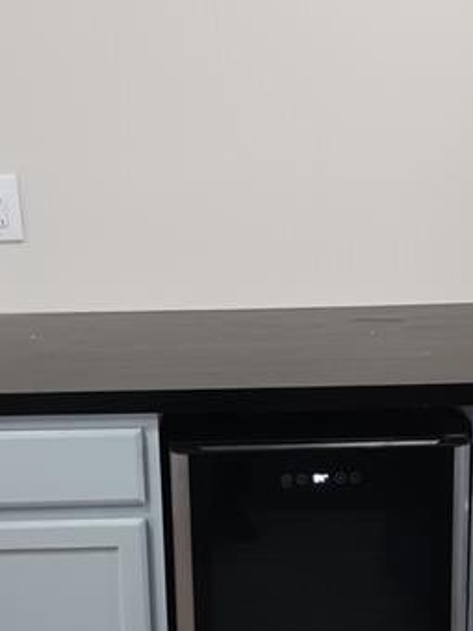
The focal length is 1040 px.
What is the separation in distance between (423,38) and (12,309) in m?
0.99

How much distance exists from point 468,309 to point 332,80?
1.73ft

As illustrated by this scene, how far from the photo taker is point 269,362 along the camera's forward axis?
1725mm

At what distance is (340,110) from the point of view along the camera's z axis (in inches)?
82.9

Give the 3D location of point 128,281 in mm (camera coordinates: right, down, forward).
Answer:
(-223, -69, 2157)

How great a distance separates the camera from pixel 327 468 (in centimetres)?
154

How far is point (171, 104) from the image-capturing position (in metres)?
2.11

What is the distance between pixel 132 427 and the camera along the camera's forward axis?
1599 millimetres

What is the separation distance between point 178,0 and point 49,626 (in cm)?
121

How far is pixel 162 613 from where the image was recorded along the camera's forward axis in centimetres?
165

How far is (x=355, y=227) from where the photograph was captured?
84.3 inches

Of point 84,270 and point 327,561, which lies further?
point 84,270

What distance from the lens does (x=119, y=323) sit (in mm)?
2064

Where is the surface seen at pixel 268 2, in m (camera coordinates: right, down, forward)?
(0.06, -0.60, 2.08)

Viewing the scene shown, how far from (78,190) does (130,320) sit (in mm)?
283

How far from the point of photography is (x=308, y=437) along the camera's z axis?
61.5 inches

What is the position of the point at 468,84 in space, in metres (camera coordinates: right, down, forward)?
(0.46, -0.45, 2.10)

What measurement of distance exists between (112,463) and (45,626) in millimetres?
310

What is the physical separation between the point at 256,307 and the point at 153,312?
216mm

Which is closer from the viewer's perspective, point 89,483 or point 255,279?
point 89,483

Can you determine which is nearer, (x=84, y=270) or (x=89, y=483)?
(x=89, y=483)
